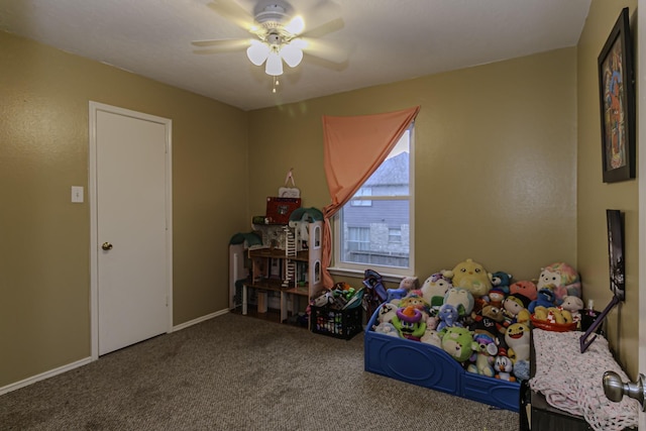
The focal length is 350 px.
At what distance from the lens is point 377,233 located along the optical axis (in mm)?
3494

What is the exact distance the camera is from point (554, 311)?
2.05 meters

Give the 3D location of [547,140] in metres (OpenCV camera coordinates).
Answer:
(1.70, -0.57, 2.62)

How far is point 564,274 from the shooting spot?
239cm

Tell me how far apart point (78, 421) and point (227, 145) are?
2.82 m

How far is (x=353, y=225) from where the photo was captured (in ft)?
11.9

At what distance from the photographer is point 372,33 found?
7.66 ft

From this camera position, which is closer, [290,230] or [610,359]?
[610,359]

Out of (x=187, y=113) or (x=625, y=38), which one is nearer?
(x=625, y=38)

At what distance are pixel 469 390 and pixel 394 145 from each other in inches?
81.5

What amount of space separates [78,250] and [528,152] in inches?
141

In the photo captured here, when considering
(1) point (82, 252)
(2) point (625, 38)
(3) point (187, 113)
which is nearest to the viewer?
(2) point (625, 38)

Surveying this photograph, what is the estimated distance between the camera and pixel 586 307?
2.16 meters

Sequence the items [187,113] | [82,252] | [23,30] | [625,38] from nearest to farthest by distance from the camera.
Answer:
[625,38]
[23,30]
[82,252]
[187,113]

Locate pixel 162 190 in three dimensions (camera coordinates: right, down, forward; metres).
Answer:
(-1.52, -0.24, 3.26)

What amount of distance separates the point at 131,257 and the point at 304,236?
1652 millimetres

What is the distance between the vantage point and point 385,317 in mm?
2680

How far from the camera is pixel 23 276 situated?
240cm

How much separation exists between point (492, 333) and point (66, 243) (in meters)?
3.18

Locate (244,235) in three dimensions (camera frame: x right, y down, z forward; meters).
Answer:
(-0.89, 0.23, 3.94)

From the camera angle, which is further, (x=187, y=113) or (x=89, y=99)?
(x=187, y=113)

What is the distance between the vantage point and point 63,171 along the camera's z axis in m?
2.58

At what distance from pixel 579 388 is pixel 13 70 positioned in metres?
3.51
